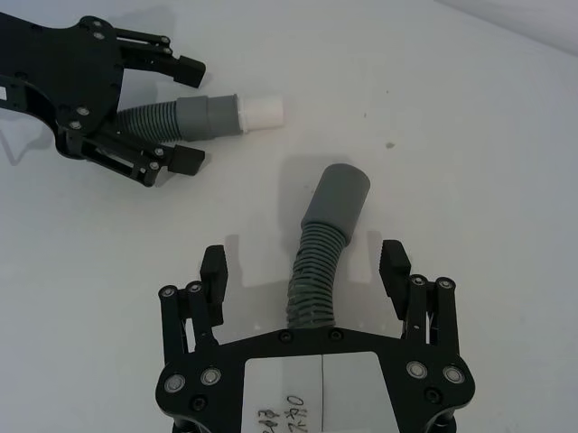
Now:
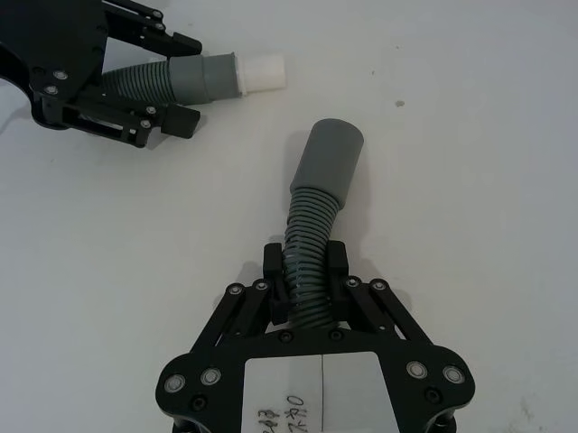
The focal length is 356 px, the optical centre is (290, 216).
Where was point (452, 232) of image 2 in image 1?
[438, 265]
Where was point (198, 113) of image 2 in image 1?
[203, 152]
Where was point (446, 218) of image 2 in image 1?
[433, 252]
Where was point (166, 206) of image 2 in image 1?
[170, 236]
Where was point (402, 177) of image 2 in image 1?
[392, 212]
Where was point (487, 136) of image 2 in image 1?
[470, 175]
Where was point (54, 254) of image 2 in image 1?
[62, 282]
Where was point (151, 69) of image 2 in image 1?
[159, 109]
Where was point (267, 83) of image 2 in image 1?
[267, 122]
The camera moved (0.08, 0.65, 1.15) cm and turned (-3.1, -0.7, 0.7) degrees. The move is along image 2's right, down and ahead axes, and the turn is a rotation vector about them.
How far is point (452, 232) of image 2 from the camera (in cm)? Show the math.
Same point in image 1: (438, 265)
Lens distortion: small
Without the rotation = (438, 265) rotated by (3.1, 0.7, -0.7) degrees = (443, 244)
Disparity in y = 244 - 232 = 12 px
Pixels from centre = 244 - 216 = 28 px
Depth = (focal length · move down - pixels from centre · move ahead) / disparity = (356 · 0.65 - 28 · 1.15) / 12 = (231.4 - 32.2) / 12 = 199.2 / 12 = 16.6 cm
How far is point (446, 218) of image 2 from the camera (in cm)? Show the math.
Same point in image 1: (433, 252)
Lens distortion: small
Without the rotation = (433, 252) rotated by (3.1, 0.7, -0.7) degrees = (438, 231)
Disparity in y = 231 - 218 = 13 px
Pixels from centre = 231 - 216 = 15 px
Depth = (focal length · move down - pixels from centre · move ahead) / disparity = (356 · 0.65 - 15 · 1.15) / 13 = (231.4 - 17.25) / 13 = 214.15 / 13 = 16.5 cm
